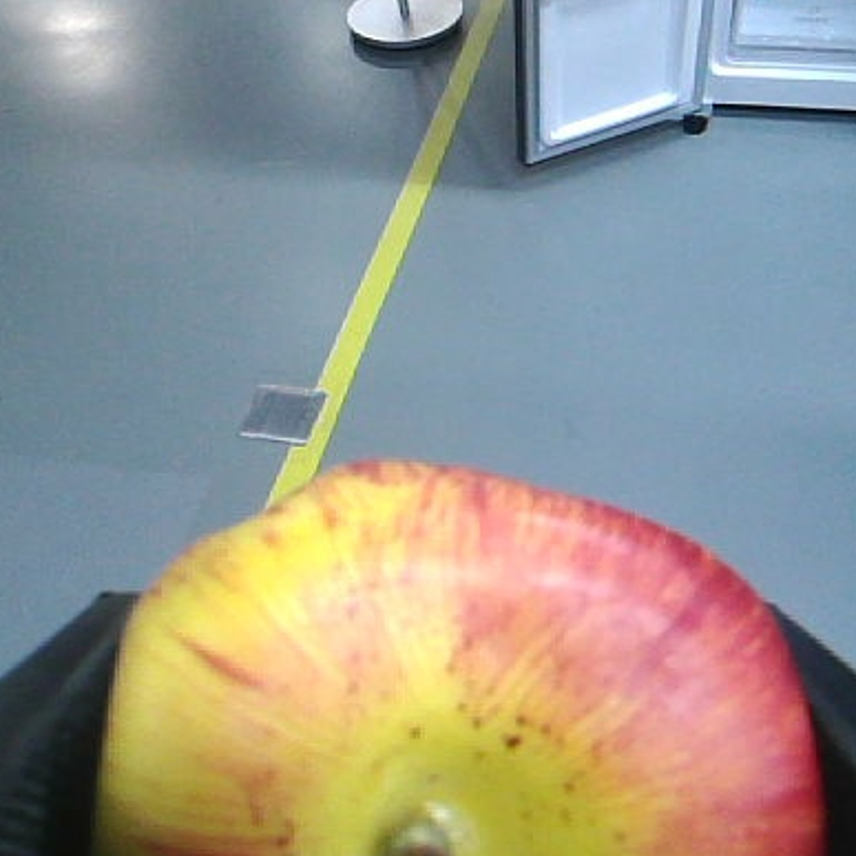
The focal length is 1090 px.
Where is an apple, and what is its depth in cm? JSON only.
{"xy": [467, 660], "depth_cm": 9.1}
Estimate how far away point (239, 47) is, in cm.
260.8
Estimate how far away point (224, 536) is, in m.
0.103
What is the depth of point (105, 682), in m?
0.096
